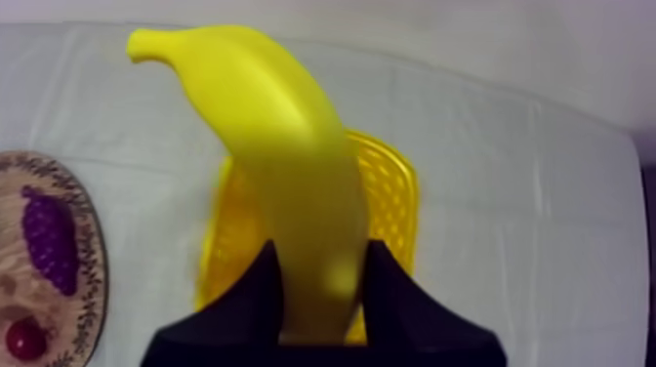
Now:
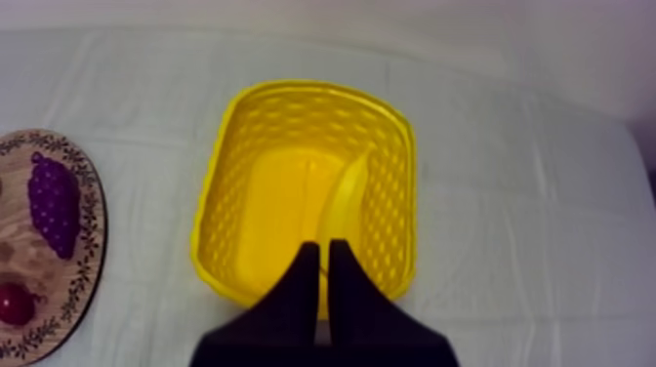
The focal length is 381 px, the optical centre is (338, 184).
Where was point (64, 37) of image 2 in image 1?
[40, 35]
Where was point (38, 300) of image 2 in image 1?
[50, 336]
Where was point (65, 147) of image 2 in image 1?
[55, 173]
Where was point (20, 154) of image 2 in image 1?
[7, 179]
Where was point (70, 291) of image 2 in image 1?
[79, 326]
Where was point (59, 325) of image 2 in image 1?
[73, 359]
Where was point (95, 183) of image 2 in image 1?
[90, 215]
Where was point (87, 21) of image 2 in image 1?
[63, 16]
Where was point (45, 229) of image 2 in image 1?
[46, 270]
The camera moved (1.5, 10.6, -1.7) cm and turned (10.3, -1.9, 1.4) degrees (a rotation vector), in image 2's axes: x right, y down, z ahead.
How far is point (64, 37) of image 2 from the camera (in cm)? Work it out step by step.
In image 1: (40, 35)
Lens distortion: too large to triangulate
Estimated depth ≈ 46.3 cm
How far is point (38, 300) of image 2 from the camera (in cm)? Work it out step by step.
In image 1: (50, 336)
Lens distortion: too large to triangulate
Estimated depth ≈ 30.8 cm
